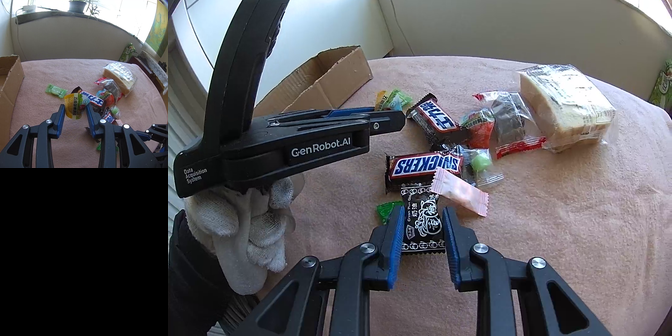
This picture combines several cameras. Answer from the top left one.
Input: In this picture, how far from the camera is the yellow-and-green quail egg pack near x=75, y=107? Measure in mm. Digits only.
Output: 110
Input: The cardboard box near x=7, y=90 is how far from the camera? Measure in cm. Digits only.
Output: 9.0
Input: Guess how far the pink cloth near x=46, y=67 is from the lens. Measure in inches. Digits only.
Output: 8.5
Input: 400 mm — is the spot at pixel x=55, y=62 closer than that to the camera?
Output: Yes
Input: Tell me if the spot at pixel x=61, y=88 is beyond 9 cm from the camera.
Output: Yes
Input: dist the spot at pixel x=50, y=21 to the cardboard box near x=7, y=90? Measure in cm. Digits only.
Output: 56.0
